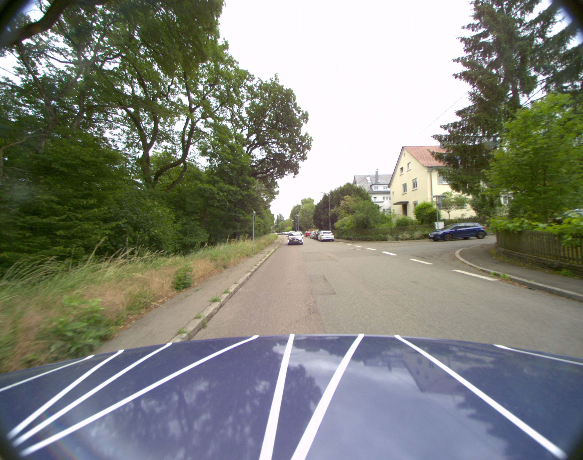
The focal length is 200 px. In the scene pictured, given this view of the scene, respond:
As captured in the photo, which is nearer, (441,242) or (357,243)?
(441,242)

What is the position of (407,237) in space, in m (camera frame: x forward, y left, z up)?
(20.22, -11.33, -0.54)

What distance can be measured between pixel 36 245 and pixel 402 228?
24.2 metres

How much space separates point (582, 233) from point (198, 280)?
1032cm

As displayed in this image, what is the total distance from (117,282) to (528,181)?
1394cm

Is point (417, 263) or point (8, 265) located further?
point (417, 263)

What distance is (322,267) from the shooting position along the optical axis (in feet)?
29.1

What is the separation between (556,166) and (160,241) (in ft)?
55.8

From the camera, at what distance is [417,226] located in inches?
798

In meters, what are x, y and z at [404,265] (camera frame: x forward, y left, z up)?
(8.79, -4.81, -1.43)

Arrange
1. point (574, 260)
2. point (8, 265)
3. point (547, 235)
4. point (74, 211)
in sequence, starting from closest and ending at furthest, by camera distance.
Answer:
point (574, 260) → point (8, 265) → point (547, 235) → point (74, 211)

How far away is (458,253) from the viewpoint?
10383mm

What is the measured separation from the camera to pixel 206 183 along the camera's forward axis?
55.8 ft

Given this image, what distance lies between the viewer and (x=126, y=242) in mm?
8585

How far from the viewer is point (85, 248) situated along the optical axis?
793cm

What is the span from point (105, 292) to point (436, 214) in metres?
24.5

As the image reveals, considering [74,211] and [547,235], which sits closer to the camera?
[547,235]

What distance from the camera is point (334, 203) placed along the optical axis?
117ft

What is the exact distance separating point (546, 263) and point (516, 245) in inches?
59.9

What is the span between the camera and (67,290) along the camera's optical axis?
13.6ft

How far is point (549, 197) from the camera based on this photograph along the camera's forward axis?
7.87 m

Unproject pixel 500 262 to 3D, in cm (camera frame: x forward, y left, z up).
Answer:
(802, -814, -119)

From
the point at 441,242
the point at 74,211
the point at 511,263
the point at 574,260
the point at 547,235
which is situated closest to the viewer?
the point at 574,260
